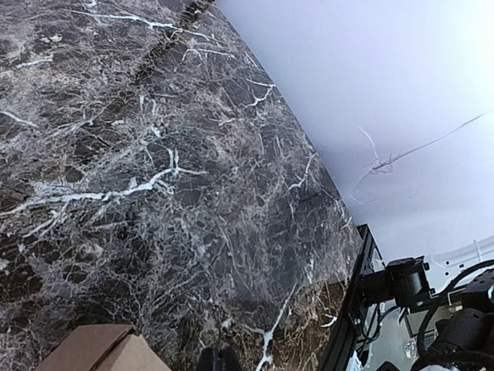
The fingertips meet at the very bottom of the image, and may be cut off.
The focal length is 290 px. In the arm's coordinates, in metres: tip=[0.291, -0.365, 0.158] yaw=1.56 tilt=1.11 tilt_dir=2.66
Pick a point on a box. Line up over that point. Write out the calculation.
Box: at (102, 367)
Going straight down, the gripper lands at: (150, 355)
Error right in the picture ~ -0.024 m
Error up in the picture ~ -0.007 m
Picture right, in the arm's axes = (cos(yaw), sin(yaw)) = (cos(1.56), sin(1.56)) = (0.011, 1.000)
Picture up, in the arm's axes = (-sin(yaw), cos(yaw)) = (-1.000, 0.011)
Move = error right * picture right + error up * picture up = -0.024 * (0.011, 1.000) + (-0.007) * (-1.000, 0.011) = (0.007, -0.024) m
Target = tip + move = (0.291, -0.365) + (0.007, -0.024) = (0.298, -0.389) m
Distance to move = sqrt(0.007**2 + (-0.024)**2) = 0.025 m
Lined up already (within 0.02 m)? 0.025 >= 0.02, so no
